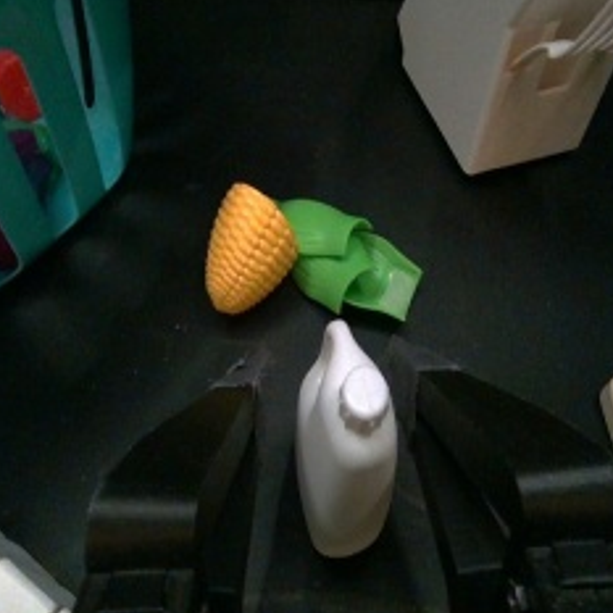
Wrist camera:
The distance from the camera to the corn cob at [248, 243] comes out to 17 centimetres.
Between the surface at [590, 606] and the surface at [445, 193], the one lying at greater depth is the surface at [445, 193].
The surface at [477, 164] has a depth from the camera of 22 centimetres.
